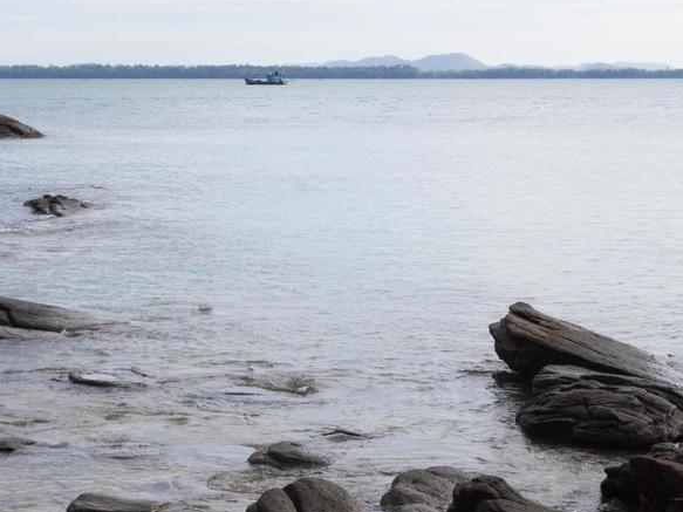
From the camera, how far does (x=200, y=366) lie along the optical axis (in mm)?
28730

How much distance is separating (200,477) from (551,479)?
5.53 meters

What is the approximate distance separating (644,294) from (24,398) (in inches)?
737

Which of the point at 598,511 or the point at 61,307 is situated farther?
the point at 61,307

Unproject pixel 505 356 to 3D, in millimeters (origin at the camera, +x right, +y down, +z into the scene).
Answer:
(3431, 2094, 26639)

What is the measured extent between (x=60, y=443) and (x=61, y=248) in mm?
26598

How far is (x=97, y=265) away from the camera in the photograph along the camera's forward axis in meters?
44.4

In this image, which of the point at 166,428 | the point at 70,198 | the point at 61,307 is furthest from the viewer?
the point at 70,198

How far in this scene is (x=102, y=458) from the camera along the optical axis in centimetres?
2161

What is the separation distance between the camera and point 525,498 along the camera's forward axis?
711 inches

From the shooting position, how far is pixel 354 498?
1911 cm

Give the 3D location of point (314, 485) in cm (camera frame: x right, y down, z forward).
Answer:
(-37, 327, 1861)

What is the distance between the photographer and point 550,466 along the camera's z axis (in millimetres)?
21107

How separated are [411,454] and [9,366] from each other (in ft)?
36.6

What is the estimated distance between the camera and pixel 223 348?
101 ft

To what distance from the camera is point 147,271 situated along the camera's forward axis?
43.2m

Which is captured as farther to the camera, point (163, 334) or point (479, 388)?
point (163, 334)

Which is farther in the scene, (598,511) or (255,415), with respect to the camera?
(255,415)

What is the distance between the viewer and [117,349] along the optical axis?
30.6 m

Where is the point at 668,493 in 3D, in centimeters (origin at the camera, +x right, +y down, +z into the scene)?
(390, 283, 1520)

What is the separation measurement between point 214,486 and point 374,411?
17.6 feet

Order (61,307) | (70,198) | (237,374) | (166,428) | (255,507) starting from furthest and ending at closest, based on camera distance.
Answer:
1. (70,198)
2. (61,307)
3. (237,374)
4. (166,428)
5. (255,507)

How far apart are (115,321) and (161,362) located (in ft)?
17.5
